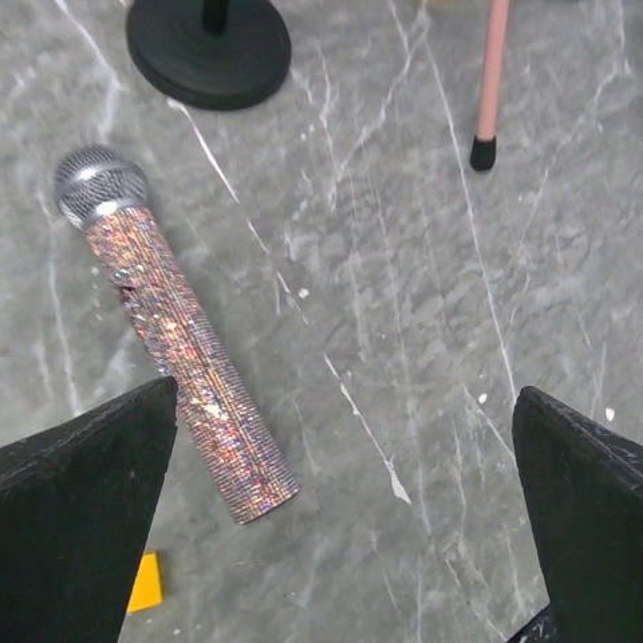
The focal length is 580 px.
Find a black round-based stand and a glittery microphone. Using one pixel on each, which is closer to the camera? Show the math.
Black round-based stand: at (208, 46), depth: about 39.8 cm
Glittery microphone: at (102, 181), depth: about 31.6 cm
Depths: 31.6 < 39.8
Answer: glittery microphone
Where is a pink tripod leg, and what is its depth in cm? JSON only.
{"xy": [492, 103], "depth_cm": 42.4}
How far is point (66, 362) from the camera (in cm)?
32.6
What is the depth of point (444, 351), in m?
0.404
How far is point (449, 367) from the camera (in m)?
0.401
